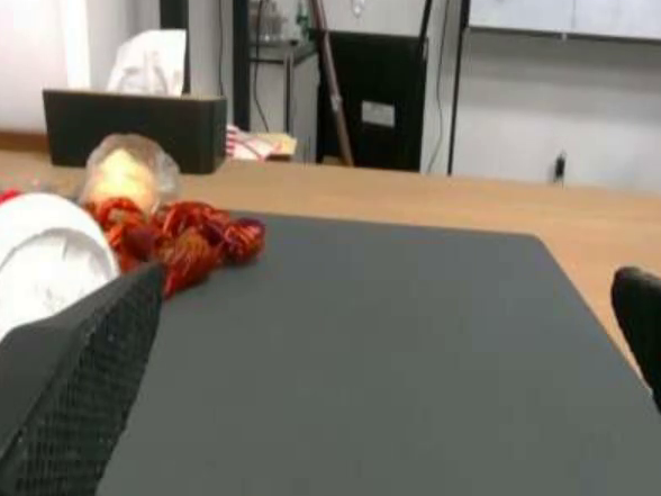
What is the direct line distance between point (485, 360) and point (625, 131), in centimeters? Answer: 287.4 centimeters
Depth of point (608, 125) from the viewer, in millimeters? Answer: 2796 millimeters
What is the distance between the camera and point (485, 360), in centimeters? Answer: 35.1 centimeters
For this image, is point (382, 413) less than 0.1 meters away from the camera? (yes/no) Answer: no
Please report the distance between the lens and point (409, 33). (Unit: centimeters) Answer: 269.1 centimeters
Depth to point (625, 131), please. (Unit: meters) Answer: 2.793 meters
